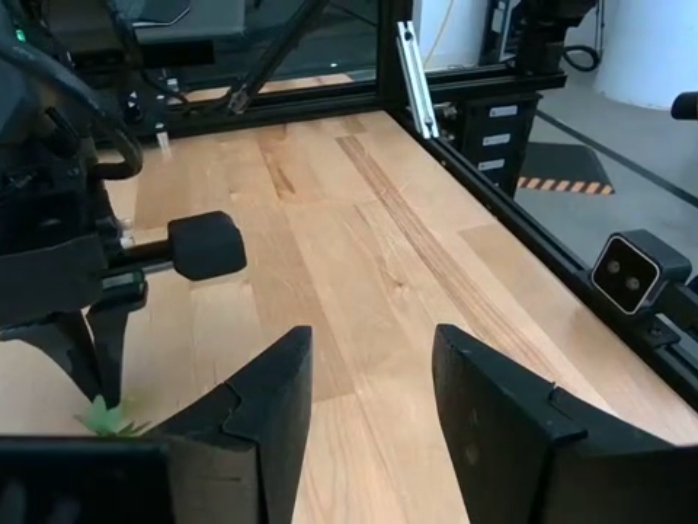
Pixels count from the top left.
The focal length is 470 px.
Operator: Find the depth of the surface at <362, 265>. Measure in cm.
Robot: 39.0 centimetres.
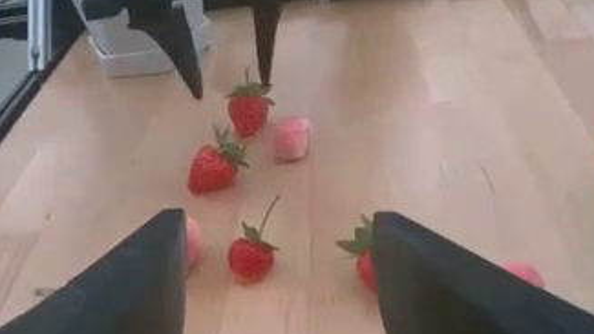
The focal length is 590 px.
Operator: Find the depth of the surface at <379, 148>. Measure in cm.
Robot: 44.0 centimetres.
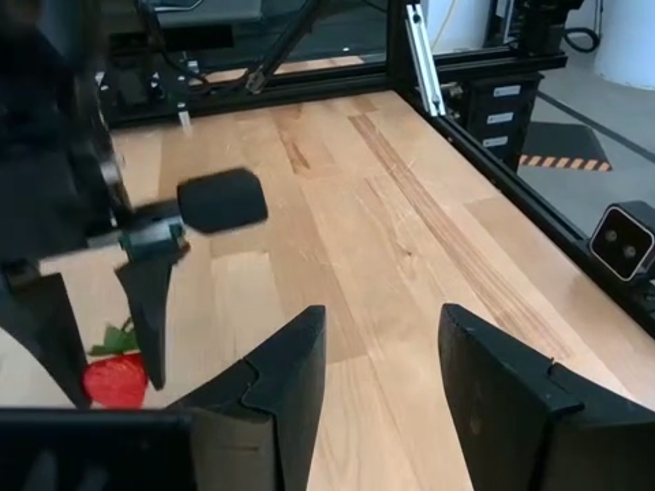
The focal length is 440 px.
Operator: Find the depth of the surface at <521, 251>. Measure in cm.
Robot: 36.0 centimetres.
